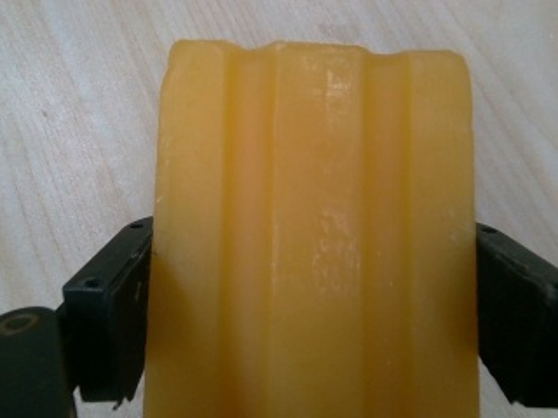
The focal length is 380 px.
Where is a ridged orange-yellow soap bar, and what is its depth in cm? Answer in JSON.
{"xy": [313, 309], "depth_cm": 7.6}
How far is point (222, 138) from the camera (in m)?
0.080
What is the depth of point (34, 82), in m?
0.115
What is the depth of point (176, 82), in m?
0.082
